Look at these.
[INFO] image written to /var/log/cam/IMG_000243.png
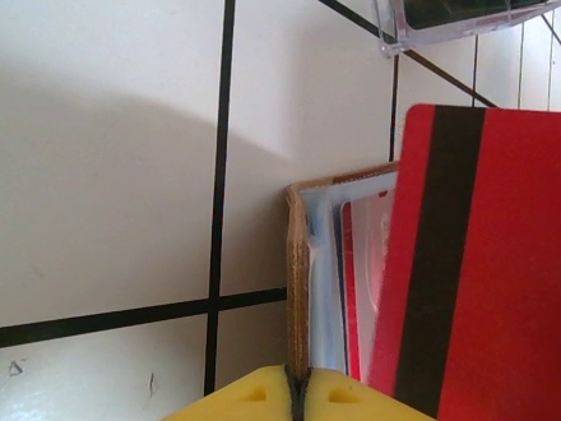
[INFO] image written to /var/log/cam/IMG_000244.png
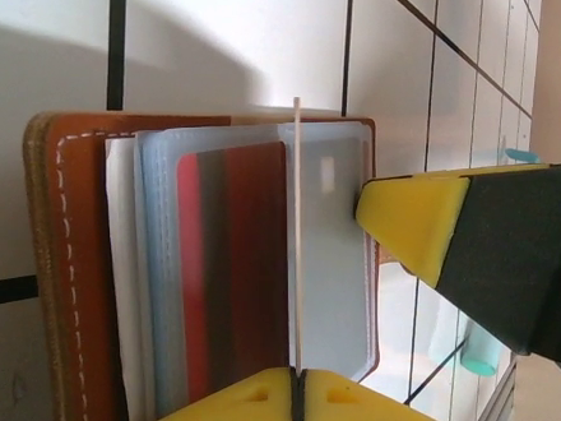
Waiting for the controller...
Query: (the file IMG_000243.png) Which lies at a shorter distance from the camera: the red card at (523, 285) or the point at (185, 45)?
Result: the red card at (523, 285)
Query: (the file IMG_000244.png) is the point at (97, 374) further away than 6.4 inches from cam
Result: no
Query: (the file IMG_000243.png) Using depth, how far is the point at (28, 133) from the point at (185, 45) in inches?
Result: around 1.8 inches
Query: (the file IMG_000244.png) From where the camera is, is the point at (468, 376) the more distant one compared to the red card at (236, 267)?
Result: yes
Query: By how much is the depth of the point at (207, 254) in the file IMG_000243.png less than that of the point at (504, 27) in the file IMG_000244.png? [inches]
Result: 10.9 inches
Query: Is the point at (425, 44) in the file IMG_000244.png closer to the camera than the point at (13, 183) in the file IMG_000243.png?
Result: no
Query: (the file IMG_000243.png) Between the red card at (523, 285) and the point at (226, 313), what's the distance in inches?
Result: around 3.1 inches
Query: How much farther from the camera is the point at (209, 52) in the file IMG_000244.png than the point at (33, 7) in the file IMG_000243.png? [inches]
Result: 0.9 inches
